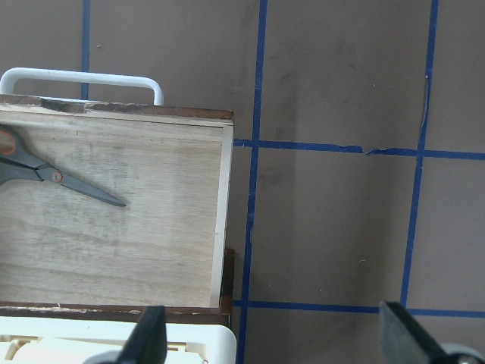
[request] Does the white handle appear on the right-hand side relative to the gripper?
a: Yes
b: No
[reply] b
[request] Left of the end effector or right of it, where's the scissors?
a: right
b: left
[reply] b
